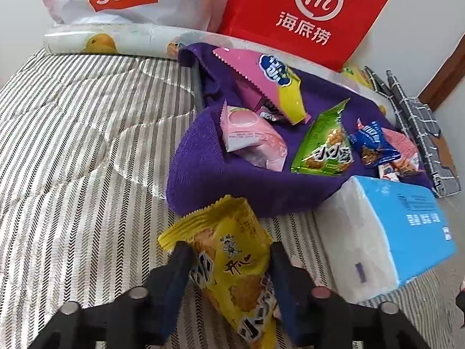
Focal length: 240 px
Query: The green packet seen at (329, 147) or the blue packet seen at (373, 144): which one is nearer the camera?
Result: the green packet
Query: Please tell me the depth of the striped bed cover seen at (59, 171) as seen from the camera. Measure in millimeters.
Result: 143 mm
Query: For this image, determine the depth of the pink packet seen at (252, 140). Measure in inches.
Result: 6.9 in
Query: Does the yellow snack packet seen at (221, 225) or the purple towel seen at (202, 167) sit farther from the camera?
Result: the purple towel
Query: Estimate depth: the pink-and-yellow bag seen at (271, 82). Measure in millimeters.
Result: 202 mm
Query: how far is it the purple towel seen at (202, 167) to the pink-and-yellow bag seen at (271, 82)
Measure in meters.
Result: 0.118 m
